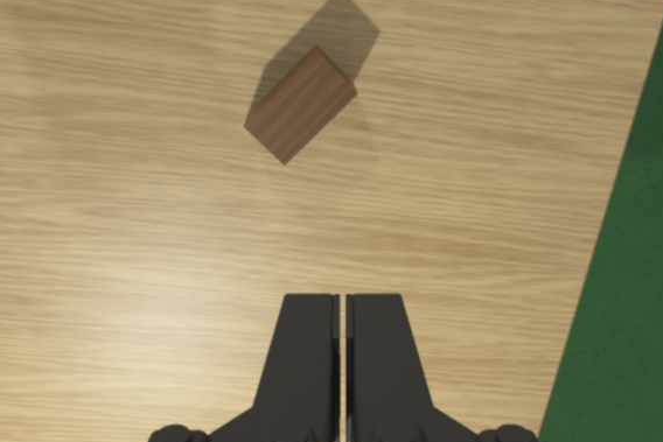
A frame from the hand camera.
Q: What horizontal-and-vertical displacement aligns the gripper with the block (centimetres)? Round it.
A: Left: 2 cm, up: 1 cm.
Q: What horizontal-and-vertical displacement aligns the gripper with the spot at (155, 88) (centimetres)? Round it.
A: Left: 9 cm, up: 1 cm.
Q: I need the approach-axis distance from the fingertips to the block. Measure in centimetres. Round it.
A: 19 cm.
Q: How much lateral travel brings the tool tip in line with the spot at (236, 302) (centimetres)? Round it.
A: Left: 6 cm.
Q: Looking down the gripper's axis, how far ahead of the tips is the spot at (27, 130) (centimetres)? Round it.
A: 21 cm.
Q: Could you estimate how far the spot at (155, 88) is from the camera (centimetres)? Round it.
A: 32 cm.
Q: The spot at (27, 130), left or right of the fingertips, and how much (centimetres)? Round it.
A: Left: 15 cm.
